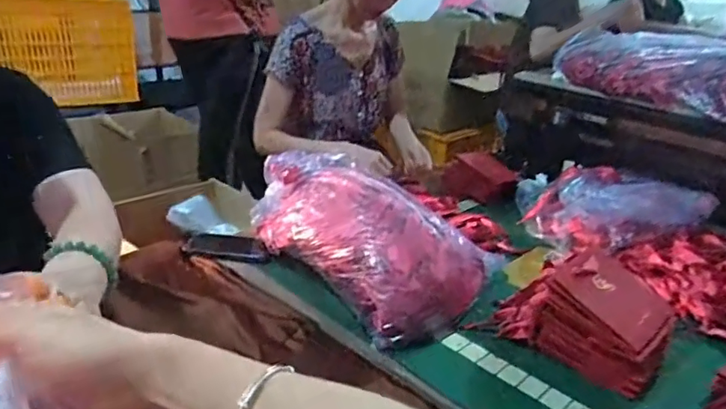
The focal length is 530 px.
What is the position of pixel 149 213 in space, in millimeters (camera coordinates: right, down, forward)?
(-623, 27, 1544)

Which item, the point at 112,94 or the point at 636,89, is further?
the point at 112,94

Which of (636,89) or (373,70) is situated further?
(373,70)

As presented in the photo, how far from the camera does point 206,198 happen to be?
1578mm

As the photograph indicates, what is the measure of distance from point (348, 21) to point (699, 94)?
2.826 ft

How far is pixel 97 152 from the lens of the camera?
2311mm

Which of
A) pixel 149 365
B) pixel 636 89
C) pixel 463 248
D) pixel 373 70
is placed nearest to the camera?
pixel 149 365

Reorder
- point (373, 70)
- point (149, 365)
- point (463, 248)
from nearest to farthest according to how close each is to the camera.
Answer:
1. point (149, 365)
2. point (463, 248)
3. point (373, 70)

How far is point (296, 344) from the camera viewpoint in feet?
2.463

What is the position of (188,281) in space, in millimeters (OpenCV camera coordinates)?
(-291, 128, 886)

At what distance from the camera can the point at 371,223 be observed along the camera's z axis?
0.800m

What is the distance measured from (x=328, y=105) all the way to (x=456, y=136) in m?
1.000

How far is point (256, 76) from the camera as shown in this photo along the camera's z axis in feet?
5.758

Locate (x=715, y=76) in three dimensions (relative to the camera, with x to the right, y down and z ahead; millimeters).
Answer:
(801, -289, 1201)

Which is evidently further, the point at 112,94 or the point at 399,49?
the point at 112,94

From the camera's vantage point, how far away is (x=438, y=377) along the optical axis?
2.392ft

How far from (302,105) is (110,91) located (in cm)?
131.3

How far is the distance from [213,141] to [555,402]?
1.499 meters

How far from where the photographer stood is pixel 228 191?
1.614m

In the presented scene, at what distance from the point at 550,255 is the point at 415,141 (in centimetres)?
45.0

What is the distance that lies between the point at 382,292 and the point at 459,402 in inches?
6.89

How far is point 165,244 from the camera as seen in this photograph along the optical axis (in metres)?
0.997

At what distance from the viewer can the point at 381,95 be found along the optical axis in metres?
1.533
